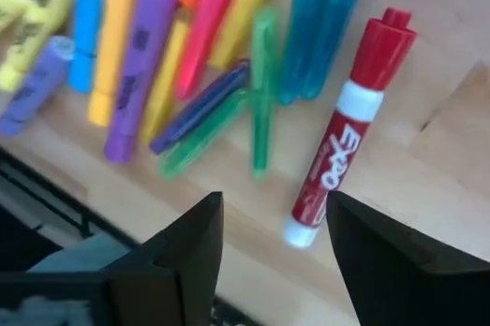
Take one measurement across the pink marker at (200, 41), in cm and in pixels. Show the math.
True size ≈ 1.2 cm
Edges: (188, 36), (211, 45)
Size in the image = √((211 − 188)² + (45 − 36)²) = 25 px
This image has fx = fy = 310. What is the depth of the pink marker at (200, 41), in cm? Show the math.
Distance = focal length × true size / size in the image = 310 × 1.2 / 25 = 14.9 cm
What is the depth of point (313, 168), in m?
0.150
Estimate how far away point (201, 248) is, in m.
0.075
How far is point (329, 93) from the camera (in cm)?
14.1
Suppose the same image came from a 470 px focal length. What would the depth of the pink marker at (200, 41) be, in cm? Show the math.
Distance = focal length × true size / size in the image = 470 × 1.2 / 25 = 22.6 cm
